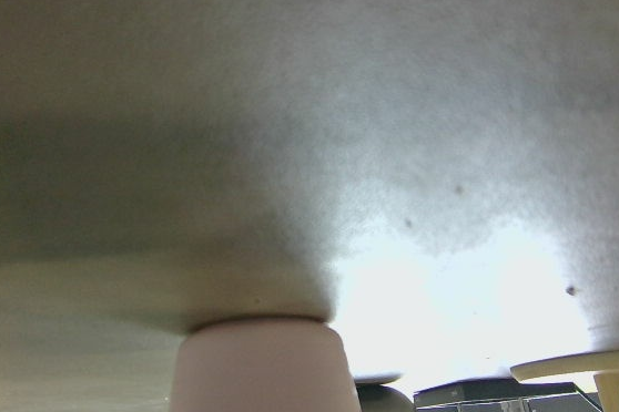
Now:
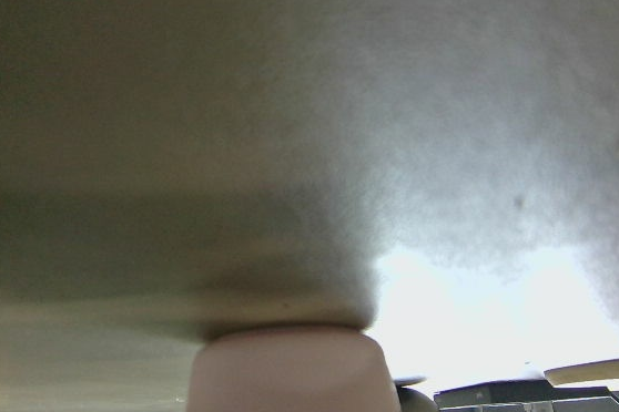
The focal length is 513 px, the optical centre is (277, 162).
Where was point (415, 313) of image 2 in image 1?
[369, 306]
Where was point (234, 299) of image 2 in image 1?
[215, 292]
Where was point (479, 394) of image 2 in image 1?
[454, 393]
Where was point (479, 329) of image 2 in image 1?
[430, 321]
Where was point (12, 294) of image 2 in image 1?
[37, 287]
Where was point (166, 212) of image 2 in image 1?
[162, 223]
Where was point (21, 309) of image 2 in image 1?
[41, 301]
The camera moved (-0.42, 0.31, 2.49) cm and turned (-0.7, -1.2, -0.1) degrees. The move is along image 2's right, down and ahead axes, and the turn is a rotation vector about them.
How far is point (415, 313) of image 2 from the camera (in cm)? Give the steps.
Same point in image 1: (369, 306)
Lens distortion: small
Without the rotation = (369, 306) rotated by (0.7, 1.2, 0.1) degrees = (380, 300)
Disparity in x = 380 − 415 = -35 px
Pixels from centre = 380 − 277 = 103 px
Depth = (focal length × move right − pixels from centre × move ahead) ÷ disparity = (513 × (-0.42) − 103 × 2.49) ÷ (-35) = (-215.46 − 256.47) ÷ (-35) = -471.93 ÷ (-35) = 13.5 cm
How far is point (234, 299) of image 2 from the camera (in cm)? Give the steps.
Same point in image 1: (215, 292)
Lens distortion: small
Without the rotation = (215, 292) rotated by (0.7, 1.2, 0.1) degrees = (226, 285)
Disparity in y = 285 − 299 = -14 px
Pixels from centre = 285 − 162 = 123 px
Depth = (focal length × move down − pixels from centre × move ahead) ÷ disparity = (513 × 0.31 − 123 × 2.49) ÷ (-14) = (159.03 − 306.27) ÷ (-14) = -147.24 ÷ (-14) = 10.5 cm
